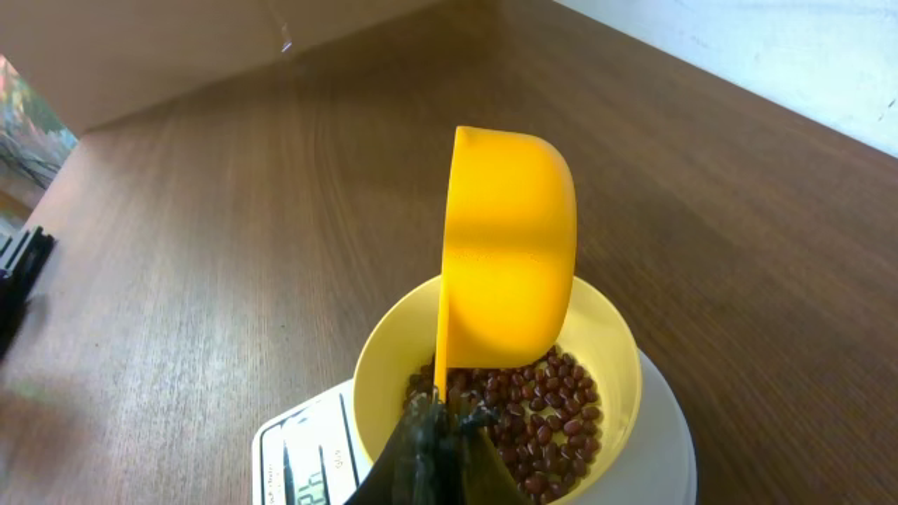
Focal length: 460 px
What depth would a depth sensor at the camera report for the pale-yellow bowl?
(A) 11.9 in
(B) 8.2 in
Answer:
(B) 8.2 in
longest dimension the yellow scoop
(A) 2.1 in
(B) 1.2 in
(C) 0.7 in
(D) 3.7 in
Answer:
(A) 2.1 in
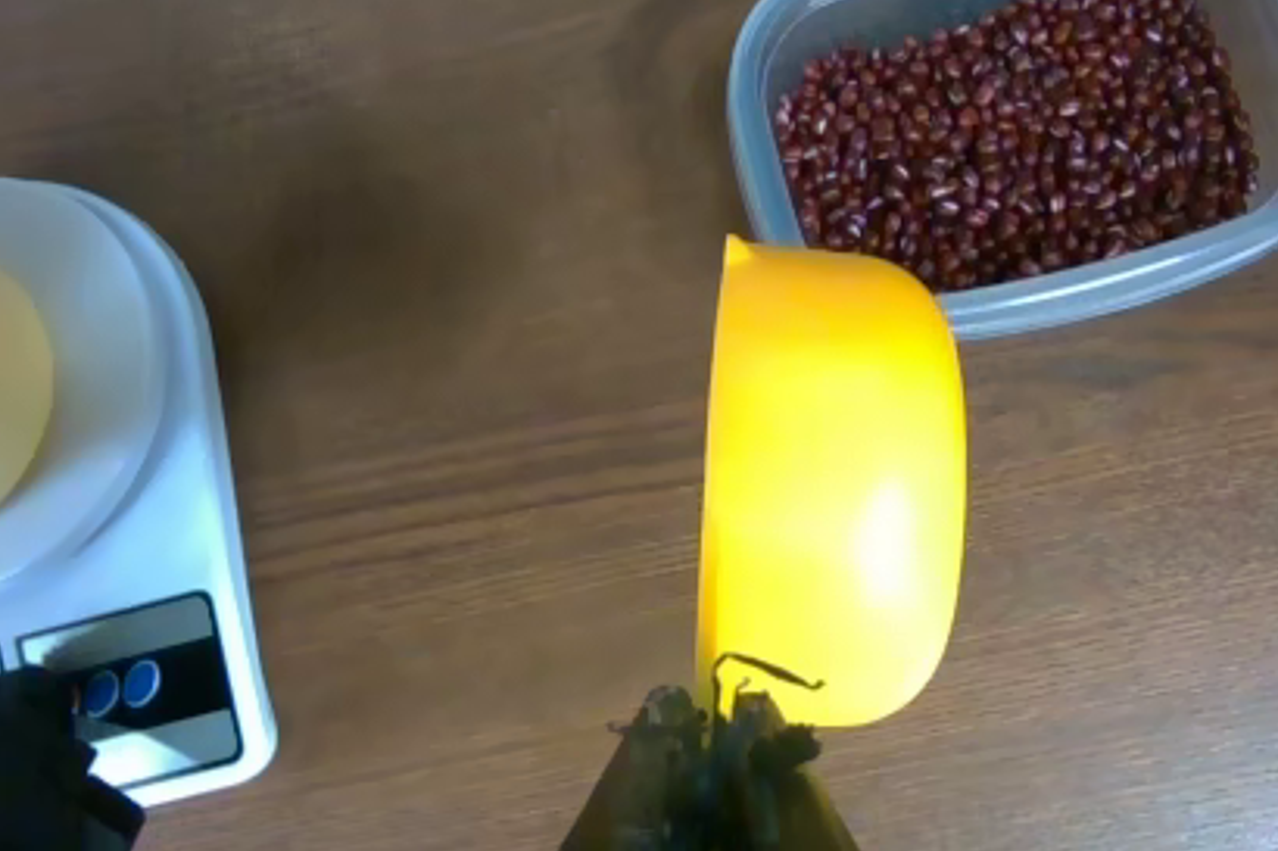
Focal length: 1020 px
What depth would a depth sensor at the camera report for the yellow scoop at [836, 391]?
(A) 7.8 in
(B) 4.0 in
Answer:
(B) 4.0 in
